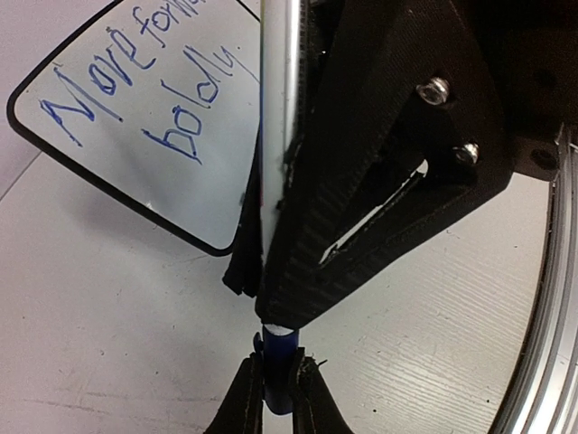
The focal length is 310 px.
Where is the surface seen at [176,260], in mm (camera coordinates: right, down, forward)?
(-102, 48, 286)

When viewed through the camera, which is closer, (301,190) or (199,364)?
(301,190)

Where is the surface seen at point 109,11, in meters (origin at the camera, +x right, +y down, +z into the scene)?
(-0.147, -0.171, 0.197)

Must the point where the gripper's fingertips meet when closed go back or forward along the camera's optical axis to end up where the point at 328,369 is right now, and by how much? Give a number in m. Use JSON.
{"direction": "forward", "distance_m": 0.127}

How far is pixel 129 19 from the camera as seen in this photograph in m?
0.210

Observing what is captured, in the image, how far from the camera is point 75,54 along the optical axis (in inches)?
6.84

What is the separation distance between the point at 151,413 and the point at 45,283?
0.207 m

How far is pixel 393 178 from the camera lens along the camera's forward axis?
0.085 meters

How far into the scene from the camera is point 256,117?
1.007 ft

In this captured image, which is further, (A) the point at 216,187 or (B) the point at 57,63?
(A) the point at 216,187

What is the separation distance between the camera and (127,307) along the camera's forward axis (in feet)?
0.870

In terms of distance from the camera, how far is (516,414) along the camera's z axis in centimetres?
16.3

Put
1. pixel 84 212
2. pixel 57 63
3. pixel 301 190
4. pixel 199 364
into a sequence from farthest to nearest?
pixel 84 212
pixel 199 364
pixel 57 63
pixel 301 190

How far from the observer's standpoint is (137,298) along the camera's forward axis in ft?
0.885

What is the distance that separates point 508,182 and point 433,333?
194 millimetres

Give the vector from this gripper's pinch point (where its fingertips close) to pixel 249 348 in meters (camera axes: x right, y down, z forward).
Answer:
(-0.027, 0.061, 0.143)

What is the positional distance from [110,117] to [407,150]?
0.660 feet

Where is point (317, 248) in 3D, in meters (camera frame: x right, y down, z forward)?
(0.008, 0.008, 0.067)

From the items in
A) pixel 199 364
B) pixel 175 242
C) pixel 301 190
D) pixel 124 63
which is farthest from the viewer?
pixel 175 242

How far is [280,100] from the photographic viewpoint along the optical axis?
0.061 m

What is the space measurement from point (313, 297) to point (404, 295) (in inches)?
8.01

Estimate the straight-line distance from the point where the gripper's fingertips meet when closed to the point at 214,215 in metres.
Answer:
0.168

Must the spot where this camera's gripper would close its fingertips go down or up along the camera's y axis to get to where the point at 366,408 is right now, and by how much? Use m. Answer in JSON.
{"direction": "down", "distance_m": 0.101}

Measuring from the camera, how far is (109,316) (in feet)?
0.859

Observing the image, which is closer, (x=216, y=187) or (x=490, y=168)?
(x=490, y=168)

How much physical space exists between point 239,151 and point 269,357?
0.221 m

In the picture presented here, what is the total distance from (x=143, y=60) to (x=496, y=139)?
253 mm
